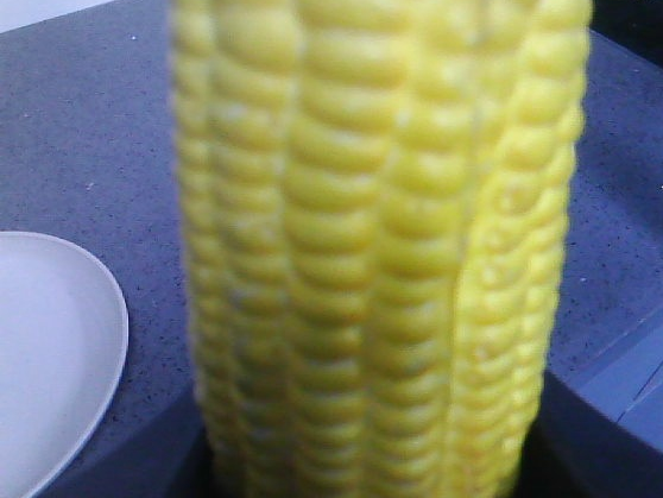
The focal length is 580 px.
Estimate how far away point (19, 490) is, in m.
0.29
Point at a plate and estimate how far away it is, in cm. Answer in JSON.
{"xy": [64, 331], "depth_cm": 35.6}
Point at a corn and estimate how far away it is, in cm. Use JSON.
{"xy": [378, 119], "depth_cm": 5.9}
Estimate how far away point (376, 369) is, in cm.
6.9
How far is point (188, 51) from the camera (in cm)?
6.2
